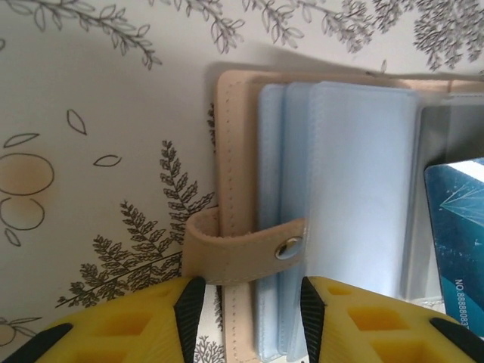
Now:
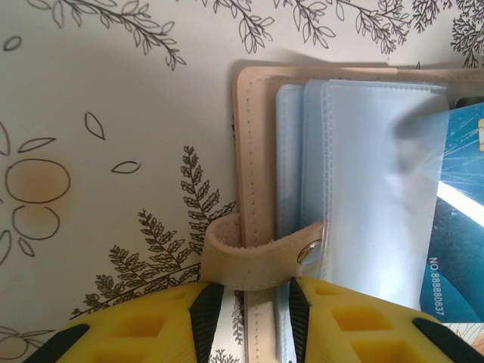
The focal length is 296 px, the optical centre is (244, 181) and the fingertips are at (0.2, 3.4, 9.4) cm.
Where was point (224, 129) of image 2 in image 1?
[200, 125]
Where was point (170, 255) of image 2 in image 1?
[152, 245]
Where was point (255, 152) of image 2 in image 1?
[233, 150]
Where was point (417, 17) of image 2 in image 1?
[380, 19]
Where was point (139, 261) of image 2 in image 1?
[122, 250]
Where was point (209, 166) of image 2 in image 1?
[186, 160]
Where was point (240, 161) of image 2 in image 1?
[219, 158]
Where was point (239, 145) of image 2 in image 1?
[218, 143]
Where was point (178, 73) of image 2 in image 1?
[155, 73]
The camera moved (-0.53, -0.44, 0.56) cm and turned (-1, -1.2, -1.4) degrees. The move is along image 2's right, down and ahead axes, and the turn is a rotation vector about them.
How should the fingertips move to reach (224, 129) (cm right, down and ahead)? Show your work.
In image 1: (200, 125)
Lens distortion: small
Corrected for the turn = (200, 125) rotated by (1, 1.2, 1.4) degrees = (208, 119)
Shift in x = 208 - 224 = -16 px
Pixels from centre = 208 - 244 = -36 px
Depth = (focal length × move right - pixels from centre × move ahead) / shift = (296 × (-0.53) - (-36) × 0.56) / (-16) = (-156.88 - (-20.16)) / (-16) = -136.72 / (-16) = 8.5 cm
Right of the camera = (x - centre x) × depth / focal length = (224 - 244) × 8.5 / 296 = -0.6 cm
Down from the camera = (y - centre y) × depth / focal length = (129 - 181) × 8.5 / 296 = -1.5 cm
From the fingertips = (right, down, depth) - fingertips = (-0.6, -1.5, 8.5) - (0.2, 3.4, 9.4) = (-0.8, -4.9, -0.9) cm
Between the fingers? no
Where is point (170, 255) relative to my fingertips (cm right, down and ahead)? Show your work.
In image 1: (152, 245)
Lens distortion: small
Corrected for the turn = (152, 245) rotated by (1, 1.2, 1.4) degrees = (158, 237)
Shift in y = 237 - 255 = -18 px
Pixels from centre = 237 - 181 = 56 px
Depth = (focal length × move down - pixels from centre × move ahead) / shift = (296 × (-0.44) - 56 × 0.56) / (-18) = (-130.24 - 31.36) / (-18) = -161.6 / (-18) = 9.0 cm
Right of the camera = (x - centre x) × depth / focal length = (170 - 244) × 9.0 / 296 = -2.2 cm
Down from the camera = (y - centre y) × depth / focal length = (255 - 181) × 9.0 / 296 = 2.2 cm
From the fingertips = (right, down, depth) - fingertips = (-2.2, 2.2, 9.0) - (0.2, 3.4, 9.4) = (-2.4, -1.2, -0.4) cm
Between the fingers? maybe
